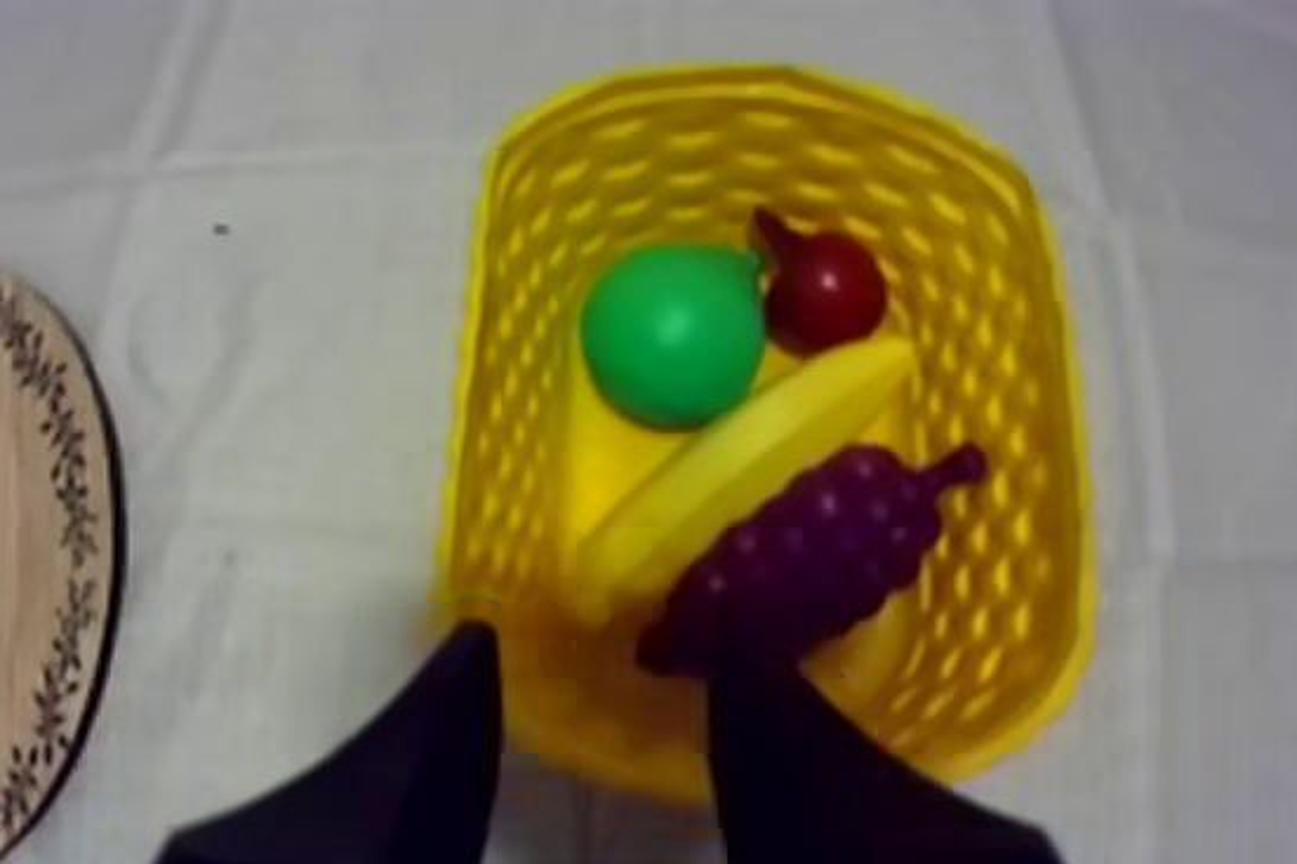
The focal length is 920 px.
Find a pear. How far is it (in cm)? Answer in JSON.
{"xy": [674, 333], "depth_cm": 30.2}
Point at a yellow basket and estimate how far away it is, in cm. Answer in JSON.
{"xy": [1013, 448], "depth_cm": 28.2}
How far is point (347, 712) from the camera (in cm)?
31.4
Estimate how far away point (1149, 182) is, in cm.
40.3
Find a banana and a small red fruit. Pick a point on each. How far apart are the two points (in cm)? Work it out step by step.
Banana: pixel (745, 483), depth ≈ 30.7 cm
Small red fruit: pixel (822, 286), depth ≈ 32.4 cm
Difference across the image ≈ 7.7 cm
Depth difference = 32.4 − 30.7 = 1.7 cm
Total distance = √(difference across the image² + depth difference²) = √(7.7² + 1.7²) = 7.9 cm
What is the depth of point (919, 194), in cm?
30.7
